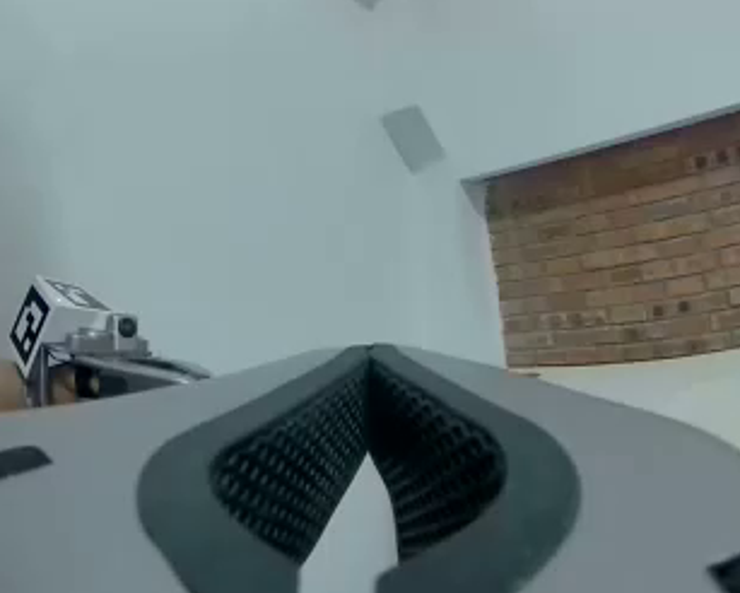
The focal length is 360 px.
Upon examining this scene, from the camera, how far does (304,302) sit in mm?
867

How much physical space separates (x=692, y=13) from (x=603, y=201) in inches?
25.68

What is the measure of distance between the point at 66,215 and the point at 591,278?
1353 millimetres

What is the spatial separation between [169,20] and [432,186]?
908 millimetres

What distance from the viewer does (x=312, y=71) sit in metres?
0.898

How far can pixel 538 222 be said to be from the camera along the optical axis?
118.2 cm

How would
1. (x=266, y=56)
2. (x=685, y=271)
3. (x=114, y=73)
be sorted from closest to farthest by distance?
(x=114, y=73) → (x=266, y=56) → (x=685, y=271)

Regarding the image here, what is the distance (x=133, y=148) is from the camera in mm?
555

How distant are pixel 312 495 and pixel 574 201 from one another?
126.1 centimetres

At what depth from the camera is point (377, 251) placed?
107.2 centimetres

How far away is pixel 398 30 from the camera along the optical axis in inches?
39.89

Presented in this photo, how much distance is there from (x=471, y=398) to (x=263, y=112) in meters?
0.873

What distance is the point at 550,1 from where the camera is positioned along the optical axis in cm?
86.0

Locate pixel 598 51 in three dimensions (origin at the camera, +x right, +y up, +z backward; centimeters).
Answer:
(71.3, 69.1, -81.9)

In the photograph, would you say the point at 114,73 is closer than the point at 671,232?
Yes

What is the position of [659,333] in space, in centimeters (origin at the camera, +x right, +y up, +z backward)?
(87.5, -16.8, -98.6)

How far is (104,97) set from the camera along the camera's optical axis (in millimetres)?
501

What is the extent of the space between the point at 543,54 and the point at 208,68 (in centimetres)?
101.1

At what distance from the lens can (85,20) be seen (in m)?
0.442

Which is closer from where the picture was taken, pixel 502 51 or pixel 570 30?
pixel 570 30

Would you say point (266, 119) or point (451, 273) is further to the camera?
point (451, 273)

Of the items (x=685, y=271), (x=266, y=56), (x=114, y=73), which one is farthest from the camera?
(x=685, y=271)

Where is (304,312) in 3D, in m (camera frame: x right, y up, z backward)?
(-0.151, -0.039, -0.867)
